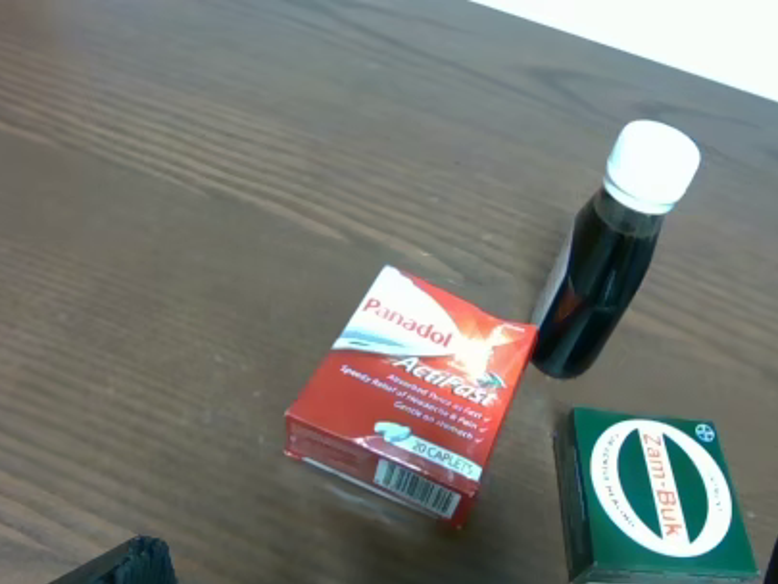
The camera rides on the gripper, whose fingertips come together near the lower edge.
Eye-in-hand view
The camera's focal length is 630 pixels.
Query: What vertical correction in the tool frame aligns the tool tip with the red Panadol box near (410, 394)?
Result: It's 4.5 centimeters down in the gripper's frame.
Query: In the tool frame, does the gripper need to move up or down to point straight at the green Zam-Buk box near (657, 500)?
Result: The gripper should go down.
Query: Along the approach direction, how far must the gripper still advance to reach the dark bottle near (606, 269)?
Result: Something like 16.0 centimeters.
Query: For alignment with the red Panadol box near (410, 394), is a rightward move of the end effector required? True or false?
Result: False
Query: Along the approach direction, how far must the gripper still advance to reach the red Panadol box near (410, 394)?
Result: Roughly 12.7 centimeters.
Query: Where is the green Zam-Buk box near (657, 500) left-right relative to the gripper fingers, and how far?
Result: Approximately 7.5 centimeters to the right.
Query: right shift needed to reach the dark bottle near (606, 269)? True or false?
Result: True
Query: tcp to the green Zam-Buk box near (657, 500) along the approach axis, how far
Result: Approximately 10.9 centimeters.
